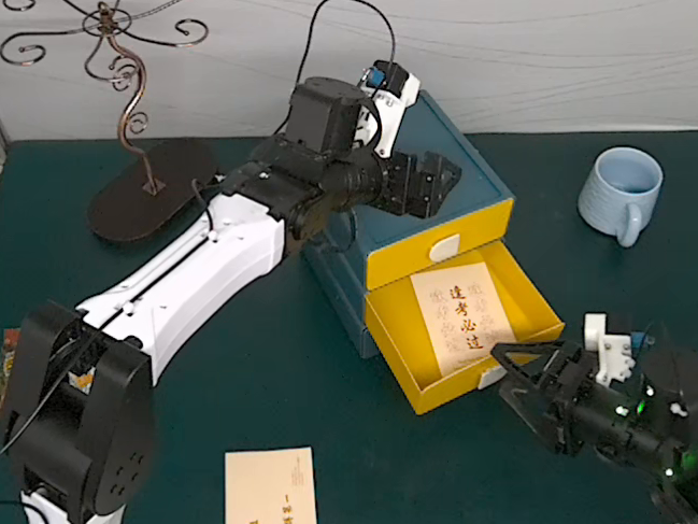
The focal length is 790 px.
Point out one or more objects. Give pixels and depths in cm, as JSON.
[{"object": "brown metal jewelry stand", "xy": [143, 204], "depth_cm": 113.0}]
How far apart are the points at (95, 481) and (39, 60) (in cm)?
50.9
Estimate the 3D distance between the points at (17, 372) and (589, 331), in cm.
56.2
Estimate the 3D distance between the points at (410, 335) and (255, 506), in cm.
26.0
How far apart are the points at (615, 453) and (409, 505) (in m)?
0.255
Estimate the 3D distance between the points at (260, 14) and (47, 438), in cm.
73.3
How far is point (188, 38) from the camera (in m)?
0.885
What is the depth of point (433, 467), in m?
0.901
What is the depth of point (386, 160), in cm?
79.0
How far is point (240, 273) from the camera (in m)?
0.616
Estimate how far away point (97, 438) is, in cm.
50.2
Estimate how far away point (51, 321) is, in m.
0.519
